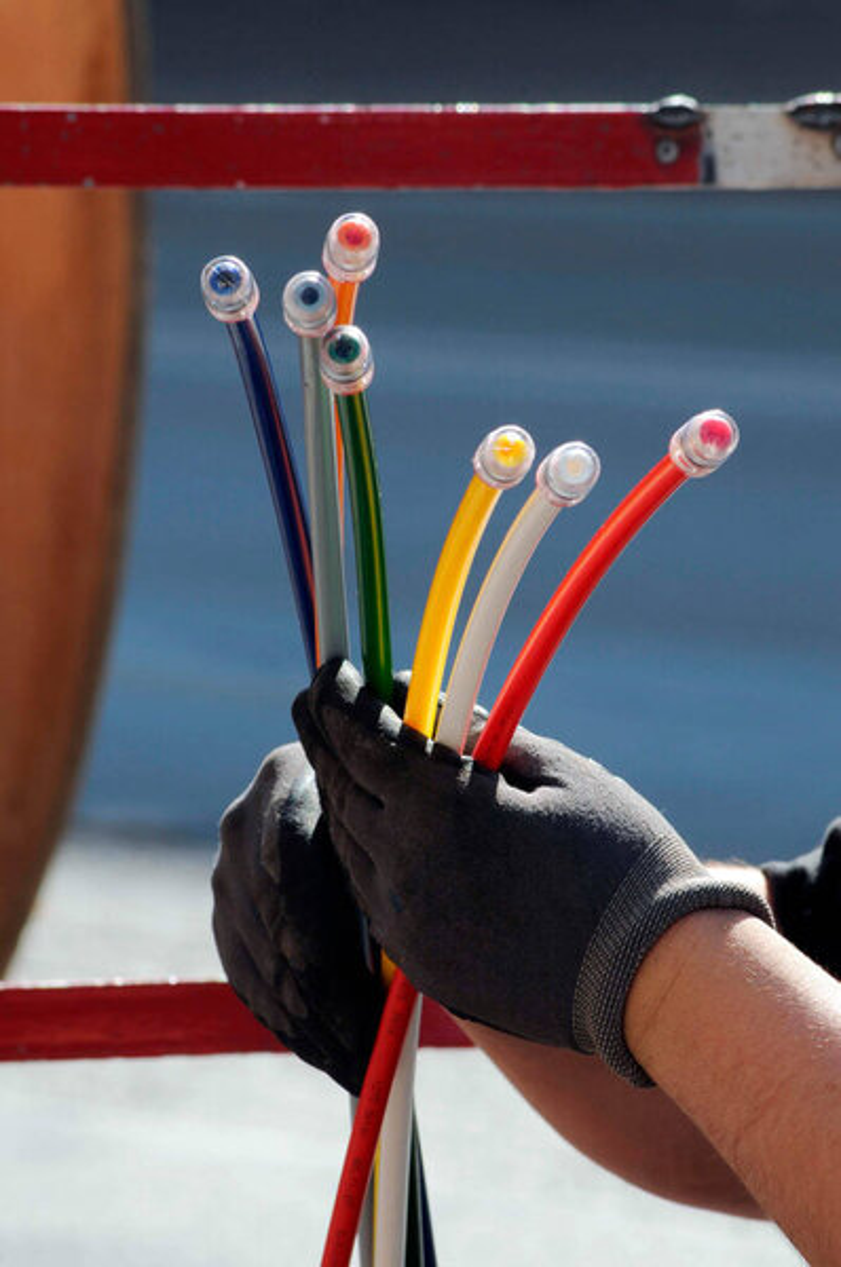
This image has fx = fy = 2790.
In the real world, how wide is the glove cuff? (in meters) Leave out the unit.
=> 0.071
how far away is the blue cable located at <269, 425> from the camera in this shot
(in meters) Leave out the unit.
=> 0.940
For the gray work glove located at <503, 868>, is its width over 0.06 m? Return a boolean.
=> true
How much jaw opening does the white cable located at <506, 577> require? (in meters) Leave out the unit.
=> 0.010
